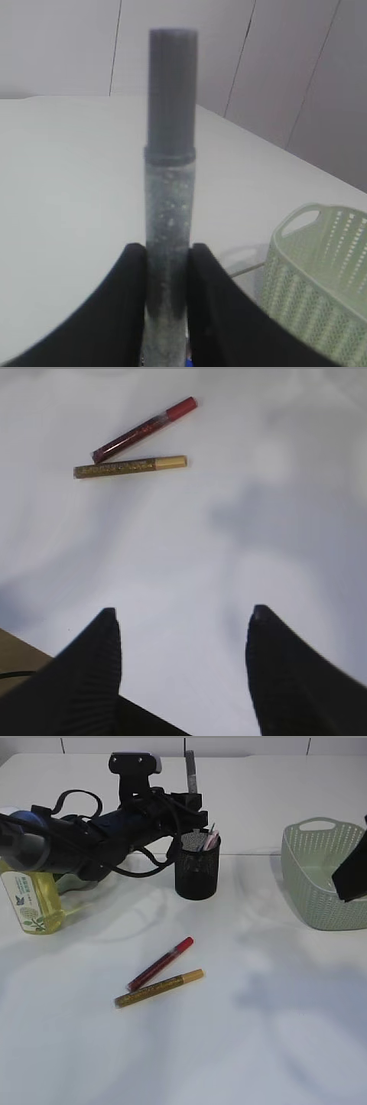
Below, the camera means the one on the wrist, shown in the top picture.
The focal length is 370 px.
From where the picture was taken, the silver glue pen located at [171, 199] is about 108 millimetres away.
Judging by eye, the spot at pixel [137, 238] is 415 millimetres from the camera.
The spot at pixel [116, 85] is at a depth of 872 millimetres.
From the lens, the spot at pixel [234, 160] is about 683 millimetres away.
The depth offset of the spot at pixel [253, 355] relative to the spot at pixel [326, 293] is -198 millimetres.
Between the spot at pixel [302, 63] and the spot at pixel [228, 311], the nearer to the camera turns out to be the spot at pixel [228, 311].
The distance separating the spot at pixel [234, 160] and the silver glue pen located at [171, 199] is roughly 585 millimetres.
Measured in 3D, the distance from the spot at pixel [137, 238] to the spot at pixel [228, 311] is 340 millimetres.
